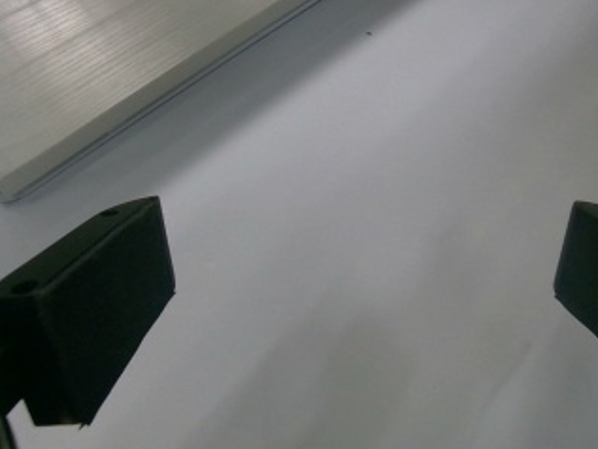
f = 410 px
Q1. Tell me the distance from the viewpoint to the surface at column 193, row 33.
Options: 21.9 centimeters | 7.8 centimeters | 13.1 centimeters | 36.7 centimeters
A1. 21.9 centimeters

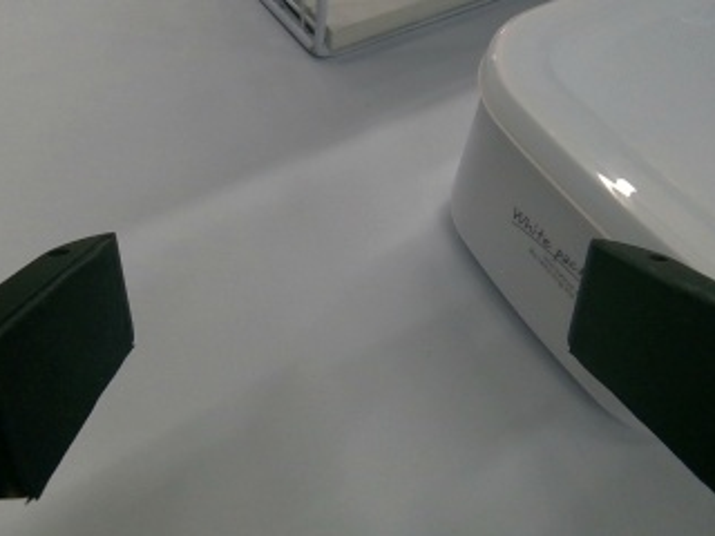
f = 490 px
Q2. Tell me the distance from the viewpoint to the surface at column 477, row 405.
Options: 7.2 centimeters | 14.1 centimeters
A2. 14.1 centimeters

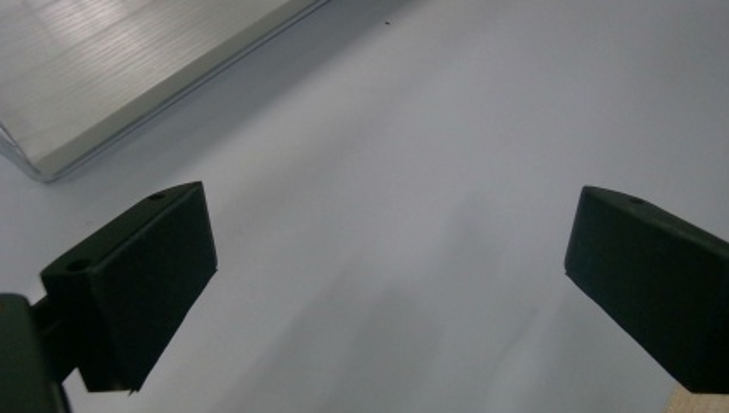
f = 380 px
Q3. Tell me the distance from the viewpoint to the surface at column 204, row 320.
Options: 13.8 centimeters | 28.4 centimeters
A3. 13.8 centimeters

